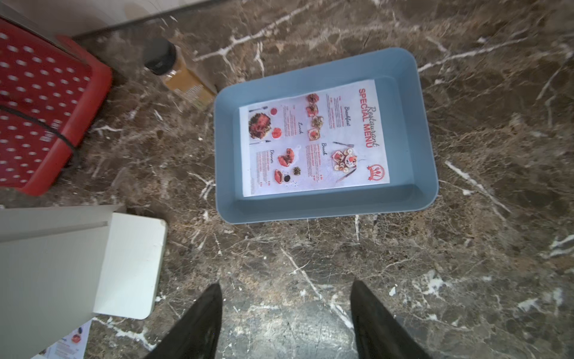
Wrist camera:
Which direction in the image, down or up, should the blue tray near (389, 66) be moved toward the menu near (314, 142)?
down

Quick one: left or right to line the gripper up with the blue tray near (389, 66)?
right

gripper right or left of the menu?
left

